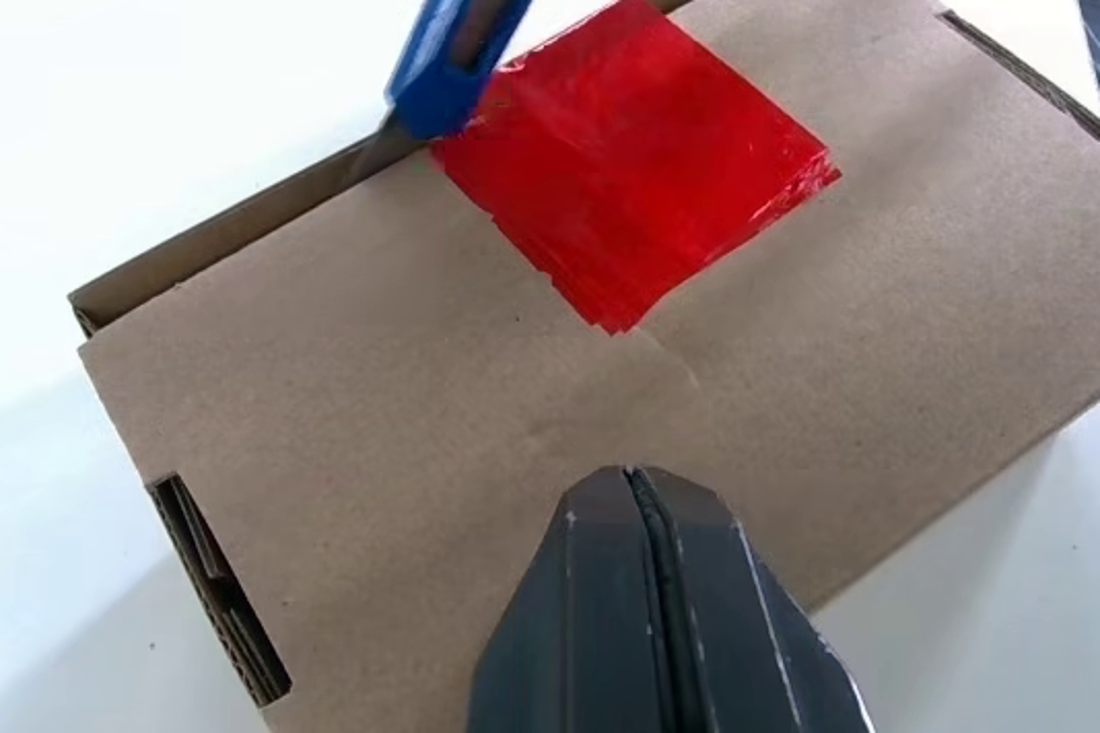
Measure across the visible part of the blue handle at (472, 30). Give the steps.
Physical span: about 1.3 cm
Edges: (425, 5), (503, 47)
Span in the image = sqrt((503 - 425)^2 + (47 - 5)^2) = 89 px
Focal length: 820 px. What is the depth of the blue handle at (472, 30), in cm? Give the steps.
Depth = focal length * physical span / span in the image = 820 * 1.3 / 89 = 12.0 cm
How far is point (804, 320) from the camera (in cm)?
11.4
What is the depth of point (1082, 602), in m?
0.17
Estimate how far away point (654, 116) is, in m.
0.13
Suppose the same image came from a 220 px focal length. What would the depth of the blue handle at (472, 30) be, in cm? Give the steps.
Depth = focal length * physical span / span in the image = 220 * 1.3 / 89 = 3.2 cm
